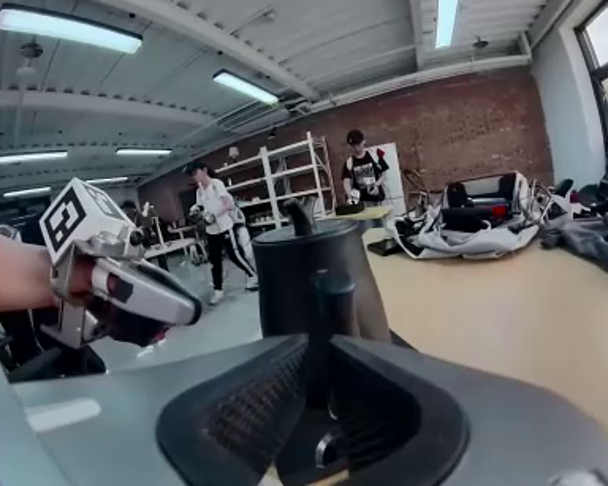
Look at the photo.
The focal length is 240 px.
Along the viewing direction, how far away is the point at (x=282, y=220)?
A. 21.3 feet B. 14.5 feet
B. 14.5 feet
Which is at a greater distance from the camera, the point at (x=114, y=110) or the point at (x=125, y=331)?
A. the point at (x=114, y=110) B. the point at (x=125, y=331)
A. the point at (x=114, y=110)
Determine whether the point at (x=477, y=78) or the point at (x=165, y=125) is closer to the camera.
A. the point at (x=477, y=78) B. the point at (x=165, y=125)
A. the point at (x=477, y=78)
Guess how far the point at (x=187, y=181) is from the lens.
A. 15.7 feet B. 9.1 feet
A. 15.7 feet
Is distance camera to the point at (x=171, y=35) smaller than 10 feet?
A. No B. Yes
B. Yes
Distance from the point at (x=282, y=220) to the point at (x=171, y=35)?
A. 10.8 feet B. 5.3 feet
A. 10.8 feet
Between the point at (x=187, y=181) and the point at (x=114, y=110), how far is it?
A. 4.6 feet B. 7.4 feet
B. 7.4 feet
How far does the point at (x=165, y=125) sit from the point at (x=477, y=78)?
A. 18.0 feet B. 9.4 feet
A. 18.0 feet
